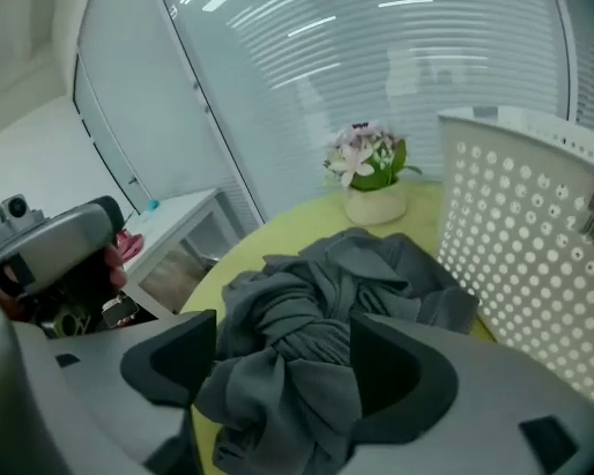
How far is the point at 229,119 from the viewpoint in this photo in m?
0.510

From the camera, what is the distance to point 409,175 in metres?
0.443

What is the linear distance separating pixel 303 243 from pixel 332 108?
373 mm

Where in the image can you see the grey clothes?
(304, 327)

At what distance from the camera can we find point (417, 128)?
0.363 metres

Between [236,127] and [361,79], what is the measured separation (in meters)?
0.429

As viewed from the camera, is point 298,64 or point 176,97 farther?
point 176,97

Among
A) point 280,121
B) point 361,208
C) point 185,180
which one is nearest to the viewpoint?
point 361,208

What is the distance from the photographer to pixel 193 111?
505 millimetres

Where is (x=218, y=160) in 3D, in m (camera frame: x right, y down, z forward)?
(-0.320, -0.321, 0.637)

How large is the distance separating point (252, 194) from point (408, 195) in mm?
585

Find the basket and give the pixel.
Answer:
(543,253)

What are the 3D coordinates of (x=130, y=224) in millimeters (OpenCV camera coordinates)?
(-1103, -67, 861)

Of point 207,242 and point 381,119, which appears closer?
point 381,119

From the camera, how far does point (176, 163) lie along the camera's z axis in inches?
29.37

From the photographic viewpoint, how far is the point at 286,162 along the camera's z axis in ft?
1.881

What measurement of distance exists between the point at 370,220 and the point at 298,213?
7.47 inches

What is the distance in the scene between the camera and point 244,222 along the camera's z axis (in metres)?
0.874

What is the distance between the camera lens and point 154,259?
0.517 m
